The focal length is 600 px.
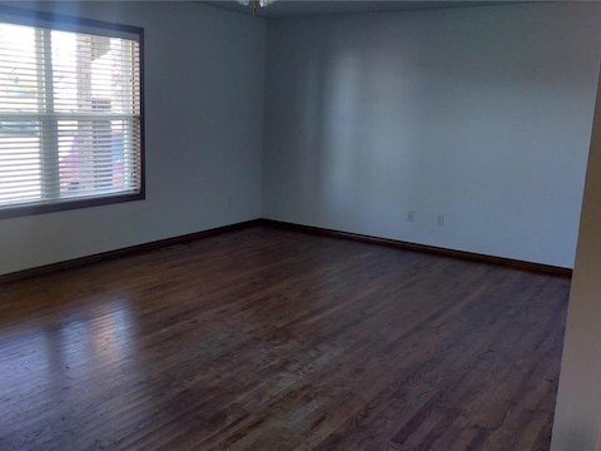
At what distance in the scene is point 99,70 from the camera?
201 inches

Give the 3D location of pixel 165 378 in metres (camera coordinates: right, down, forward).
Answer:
(-0.69, 0.79, 3.06)

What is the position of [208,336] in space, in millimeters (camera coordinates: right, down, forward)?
(-565, 680, 3651)

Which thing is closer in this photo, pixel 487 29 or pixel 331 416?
pixel 331 416

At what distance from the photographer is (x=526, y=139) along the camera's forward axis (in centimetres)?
545

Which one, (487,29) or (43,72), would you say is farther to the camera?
(487,29)

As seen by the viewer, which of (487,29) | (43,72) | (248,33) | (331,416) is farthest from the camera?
(248,33)

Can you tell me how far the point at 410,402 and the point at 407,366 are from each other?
425 mm

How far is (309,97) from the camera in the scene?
261 inches

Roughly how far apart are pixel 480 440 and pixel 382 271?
8.99 feet

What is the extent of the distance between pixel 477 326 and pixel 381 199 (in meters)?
2.53

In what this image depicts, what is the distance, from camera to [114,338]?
11.7 ft

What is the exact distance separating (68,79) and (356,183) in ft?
10.1

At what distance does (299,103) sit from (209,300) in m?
3.12

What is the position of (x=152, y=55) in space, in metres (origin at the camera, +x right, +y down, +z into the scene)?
(-1.37, -1.57, 5.49)

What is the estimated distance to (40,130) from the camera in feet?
15.3

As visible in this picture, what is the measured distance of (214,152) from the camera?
6.41m

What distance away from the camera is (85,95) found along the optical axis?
5023 millimetres

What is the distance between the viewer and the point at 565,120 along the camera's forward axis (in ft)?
17.2

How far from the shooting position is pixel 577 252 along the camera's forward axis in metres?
1.97

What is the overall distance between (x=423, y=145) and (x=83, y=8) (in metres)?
3.36

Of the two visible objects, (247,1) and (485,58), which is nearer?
(247,1)

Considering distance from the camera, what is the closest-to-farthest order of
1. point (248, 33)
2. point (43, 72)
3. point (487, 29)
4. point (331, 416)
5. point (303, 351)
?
1. point (331, 416)
2. point (303, 351)
3. point (43, 72)
4. point (487, 29)
5. point (248, 33)
